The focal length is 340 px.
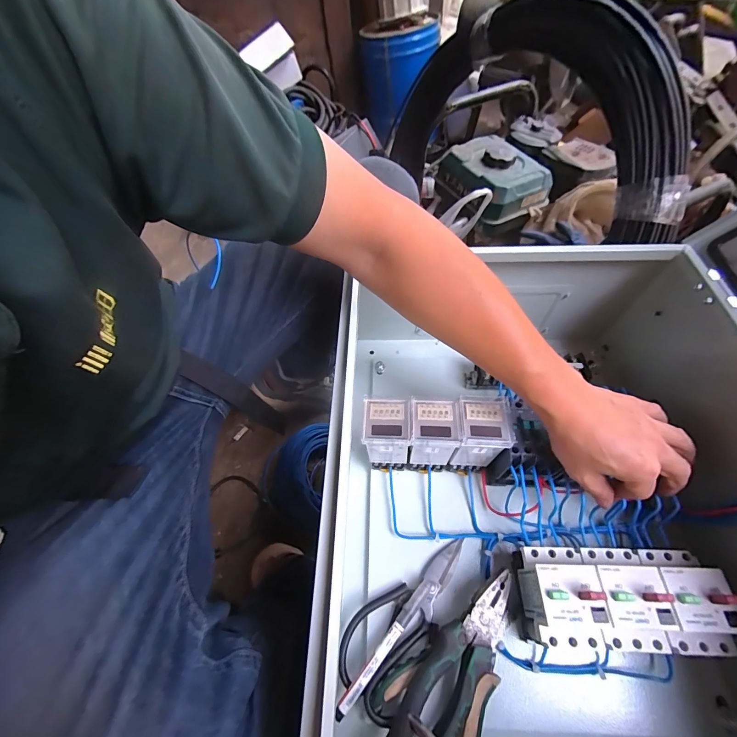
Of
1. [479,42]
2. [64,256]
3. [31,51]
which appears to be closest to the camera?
[31,51]

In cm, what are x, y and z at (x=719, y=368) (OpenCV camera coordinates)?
(47.8, 0.0, 46.0)

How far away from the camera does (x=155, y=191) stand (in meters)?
0.196

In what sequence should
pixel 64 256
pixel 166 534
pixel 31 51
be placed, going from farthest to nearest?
1. pixel 166 534
2. pixel 64 256
3. pixel 31 51

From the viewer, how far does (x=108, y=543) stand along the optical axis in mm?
283

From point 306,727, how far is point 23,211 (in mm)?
311

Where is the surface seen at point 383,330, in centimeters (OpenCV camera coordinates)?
(2.7, -6.4, 57.3)

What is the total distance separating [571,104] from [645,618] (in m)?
2.049

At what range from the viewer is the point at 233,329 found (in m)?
0.433

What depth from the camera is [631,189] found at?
48.2 cm

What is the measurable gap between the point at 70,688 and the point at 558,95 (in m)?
1.581

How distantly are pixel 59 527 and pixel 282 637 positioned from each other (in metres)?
0.277

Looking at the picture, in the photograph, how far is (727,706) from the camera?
12.38 inches

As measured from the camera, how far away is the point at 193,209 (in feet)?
0.695

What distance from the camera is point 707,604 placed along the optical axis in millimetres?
298

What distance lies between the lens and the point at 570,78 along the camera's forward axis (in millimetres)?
999

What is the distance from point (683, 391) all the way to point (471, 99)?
79.7 cm

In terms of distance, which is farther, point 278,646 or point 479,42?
point 479,42

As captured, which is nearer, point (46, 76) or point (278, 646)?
point (46, 76)

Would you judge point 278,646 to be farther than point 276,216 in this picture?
Yes

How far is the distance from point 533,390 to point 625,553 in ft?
0.670

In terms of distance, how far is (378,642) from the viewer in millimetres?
343

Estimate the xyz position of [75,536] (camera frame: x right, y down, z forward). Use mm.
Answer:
(-249, 143, 292)
